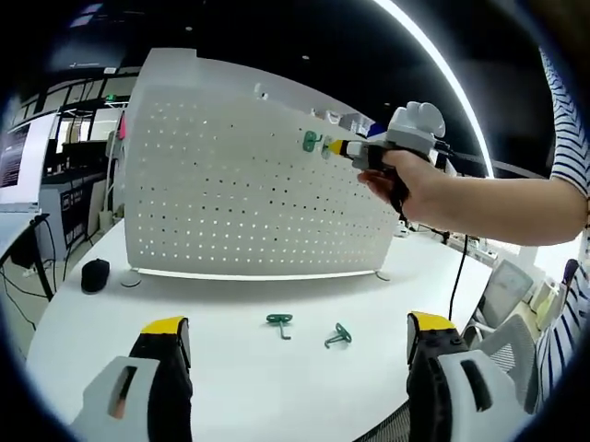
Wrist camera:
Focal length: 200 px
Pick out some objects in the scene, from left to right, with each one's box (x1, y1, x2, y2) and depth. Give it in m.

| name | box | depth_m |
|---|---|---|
| white pegboard | [125, 87, 396, 276] | 0.326 |
| green hook | [266, 314, 293, 340] | 0.301 |
| green hook | [302, 131, 323, 152] | 0.367 |
| green hook | [324, 323, 352, 349] | 0.290 |

